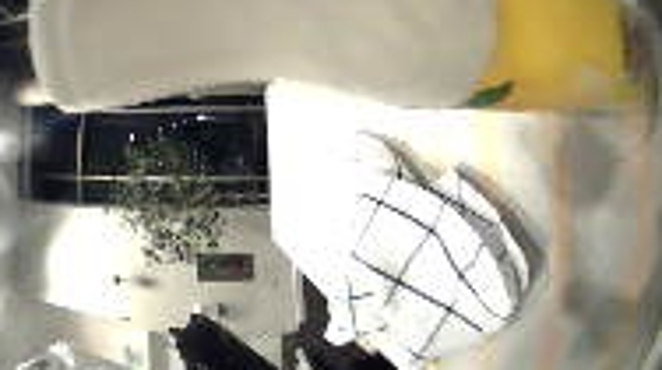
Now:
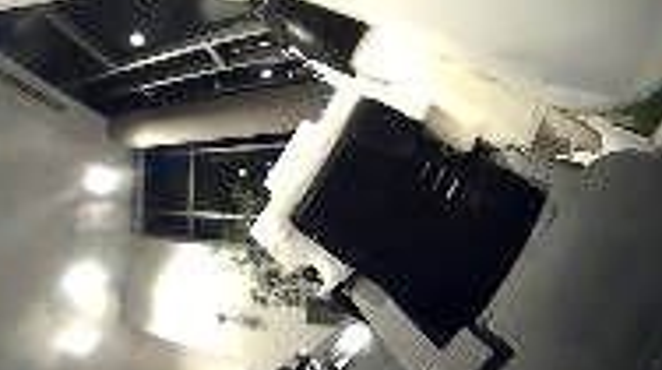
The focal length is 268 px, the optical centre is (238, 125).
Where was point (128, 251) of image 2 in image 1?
[18, 219]
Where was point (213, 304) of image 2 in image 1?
[107, 267]
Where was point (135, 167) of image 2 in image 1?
[23, 127]
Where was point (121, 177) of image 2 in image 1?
[9, 138]
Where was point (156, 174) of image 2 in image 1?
[44, 135]
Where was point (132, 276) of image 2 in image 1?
[23, 244]
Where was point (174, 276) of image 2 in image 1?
[66, 241]
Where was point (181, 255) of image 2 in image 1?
[72, 220]
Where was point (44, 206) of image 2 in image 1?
out of view
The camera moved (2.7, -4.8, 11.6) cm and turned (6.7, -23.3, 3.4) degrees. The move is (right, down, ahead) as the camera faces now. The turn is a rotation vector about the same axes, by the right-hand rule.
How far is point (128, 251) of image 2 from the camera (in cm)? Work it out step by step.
Same point in image 1: (18, 219)
Lens distortion: too large to triangulate
Depth by eye ≈ 358.7 cm
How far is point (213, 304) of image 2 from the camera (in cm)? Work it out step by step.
Same point in image 1: (107, 267)
Lens distortion: too large to triangulate
Depth by eye ≈ 301.7 cm
